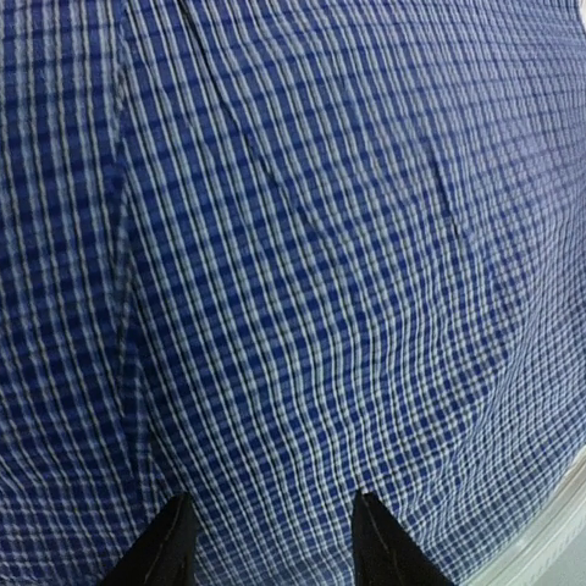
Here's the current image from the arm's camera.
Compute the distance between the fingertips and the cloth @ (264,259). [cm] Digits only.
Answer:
6.9
